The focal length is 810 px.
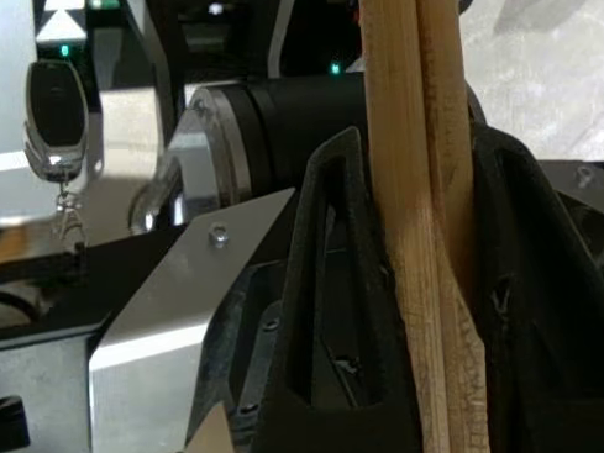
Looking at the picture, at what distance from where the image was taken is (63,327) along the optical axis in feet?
1.132

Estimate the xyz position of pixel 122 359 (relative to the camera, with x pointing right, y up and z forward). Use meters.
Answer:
(-0.077, -0.057, 0.357)

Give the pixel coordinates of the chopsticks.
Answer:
[421, 228]

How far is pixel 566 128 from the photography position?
150.1cm

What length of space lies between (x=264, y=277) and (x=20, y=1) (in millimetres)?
407

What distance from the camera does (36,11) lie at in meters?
0.712

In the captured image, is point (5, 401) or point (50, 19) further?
point (50, 19)

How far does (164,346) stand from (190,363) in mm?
20

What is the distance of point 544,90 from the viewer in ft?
4.547

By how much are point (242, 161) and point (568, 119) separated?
3.830 ft

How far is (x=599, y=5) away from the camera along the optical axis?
1.247 meters

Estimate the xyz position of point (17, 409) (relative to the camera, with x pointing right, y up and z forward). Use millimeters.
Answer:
(-130, -84, 384)

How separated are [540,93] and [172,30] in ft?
2.766

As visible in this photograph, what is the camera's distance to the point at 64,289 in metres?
0.363

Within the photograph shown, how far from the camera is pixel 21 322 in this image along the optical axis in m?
0.357

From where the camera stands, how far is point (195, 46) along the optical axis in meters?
0.757
